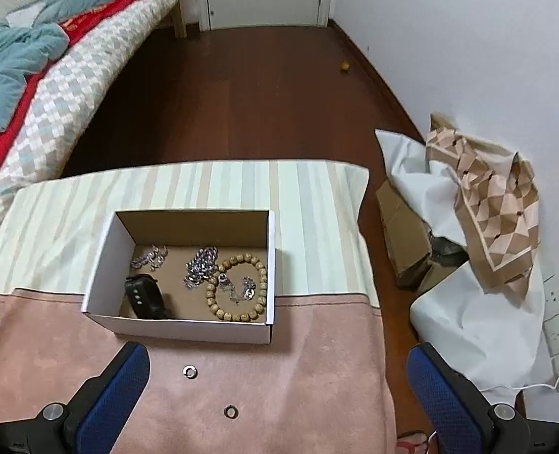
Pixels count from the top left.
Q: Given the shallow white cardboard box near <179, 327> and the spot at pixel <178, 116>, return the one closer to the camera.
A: shallow white cardboard box near <179, 327>
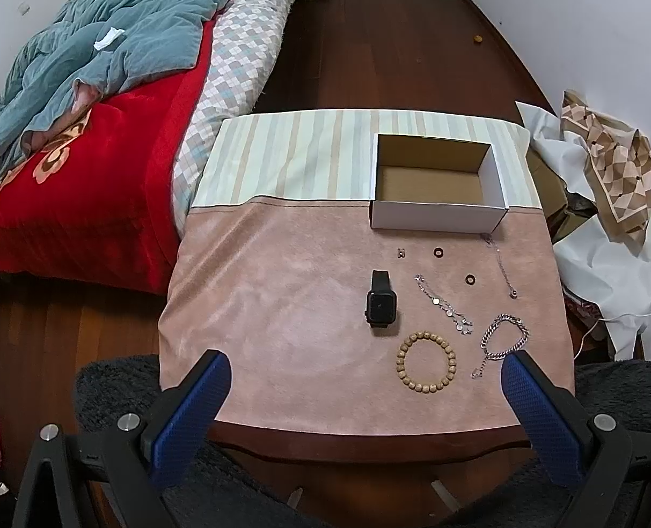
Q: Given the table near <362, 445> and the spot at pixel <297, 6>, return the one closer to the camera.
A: table near <362, 445>
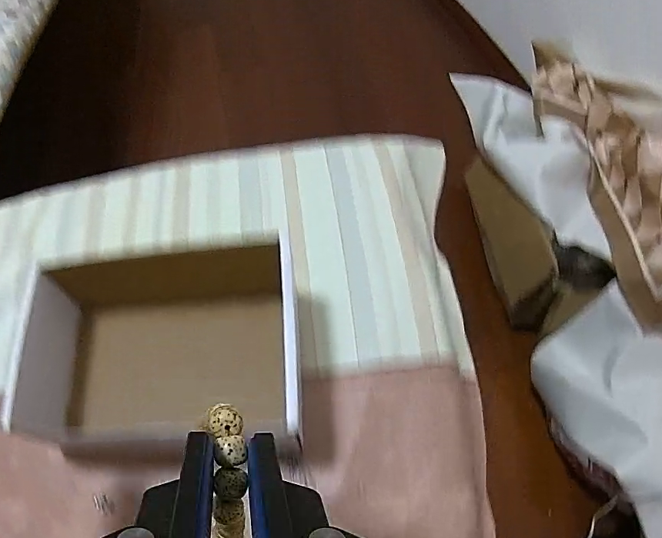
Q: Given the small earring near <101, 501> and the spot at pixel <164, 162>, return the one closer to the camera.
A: small earring near <101, 501>
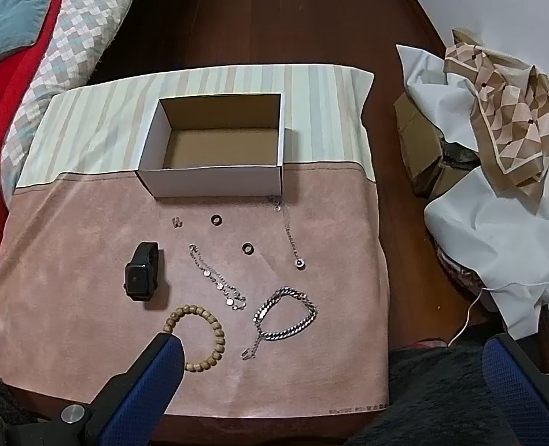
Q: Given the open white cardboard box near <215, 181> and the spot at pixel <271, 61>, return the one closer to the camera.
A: open white cardboard box near <215, 181>
